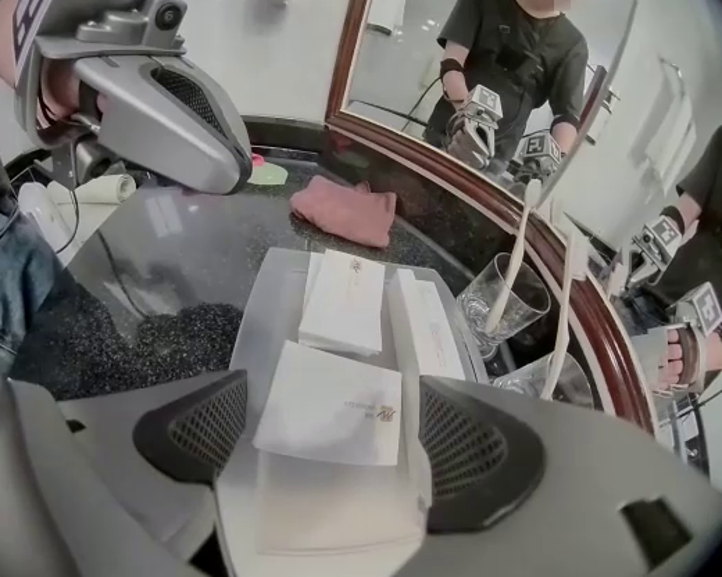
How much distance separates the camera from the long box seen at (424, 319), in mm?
164 mm or so.
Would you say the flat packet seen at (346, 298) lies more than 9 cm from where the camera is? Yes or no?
yes
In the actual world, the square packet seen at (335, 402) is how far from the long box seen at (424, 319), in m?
Just about 0.090 m.
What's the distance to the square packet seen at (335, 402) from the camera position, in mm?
It's roughly 121 mm from the lens.
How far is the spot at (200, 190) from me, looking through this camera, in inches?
Depth: 3.0 in.
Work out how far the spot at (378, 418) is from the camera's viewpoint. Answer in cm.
It's 12.2 cm away.
